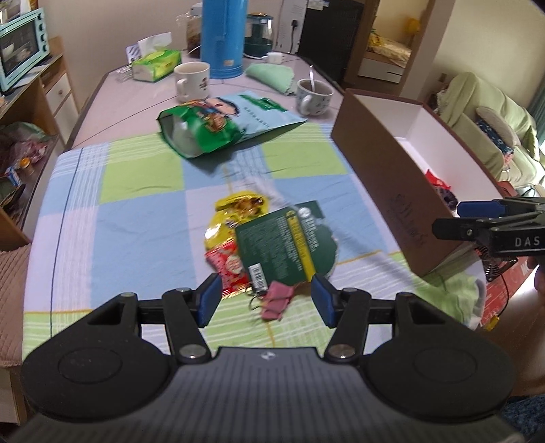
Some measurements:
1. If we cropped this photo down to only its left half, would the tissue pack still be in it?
Yes
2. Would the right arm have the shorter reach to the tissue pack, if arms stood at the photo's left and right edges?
No
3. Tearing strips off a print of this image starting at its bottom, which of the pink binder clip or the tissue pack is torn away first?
The pink binder clip
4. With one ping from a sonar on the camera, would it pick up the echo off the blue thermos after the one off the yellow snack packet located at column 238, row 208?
Yes
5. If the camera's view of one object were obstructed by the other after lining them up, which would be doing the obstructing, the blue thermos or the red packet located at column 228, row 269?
The red packet
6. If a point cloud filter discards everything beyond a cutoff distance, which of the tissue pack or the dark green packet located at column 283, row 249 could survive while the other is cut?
The dark green packet
